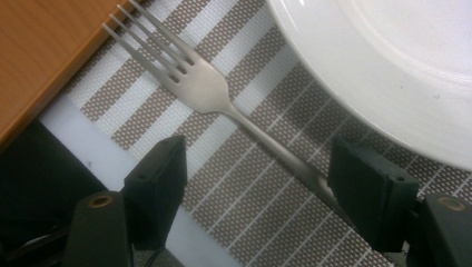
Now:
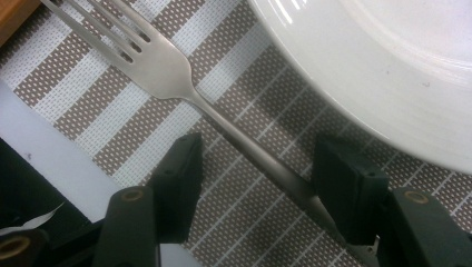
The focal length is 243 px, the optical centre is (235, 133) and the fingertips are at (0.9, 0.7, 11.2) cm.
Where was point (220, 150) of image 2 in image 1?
[253, 158]
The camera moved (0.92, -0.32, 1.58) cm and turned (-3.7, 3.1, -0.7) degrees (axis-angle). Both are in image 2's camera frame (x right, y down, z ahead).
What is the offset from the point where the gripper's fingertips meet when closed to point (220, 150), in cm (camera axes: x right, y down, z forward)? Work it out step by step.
In image 1: (253, 158)
Lens distortion: small
With the camera's turn undone = (253, 158) rotated by (3.7, -3.1, 0.7) degrees = (240, 142)
Parallax in x = 240 - 220 = 20 px
Pixels from centre = 240 - 235 = 5 px
Depth = (focal length * move right - pixels from centre * move ahead) / parallax = (243 * 0.92 - 5 * 1.58) / 20 = (223.56 - 7.9) / 20 = 215.66 / 20 = 10.8 cm
Right of the camera = (x - centre x) * depth / focal length = (220 - 235) * 10.8 / 243 = -0.7 cm
Down from the camera = (y - centre y) * depth / focal length = (150 - 133) * 10.8 / 243 = 0.8 cm
Offset = (right, down, depth) - fingertips = (-0.7, 0.8, 10.8) - (0.9, 0.7, 11.2) = (-1.6, 0.1, -0.4) cm
Between the fingers? yes
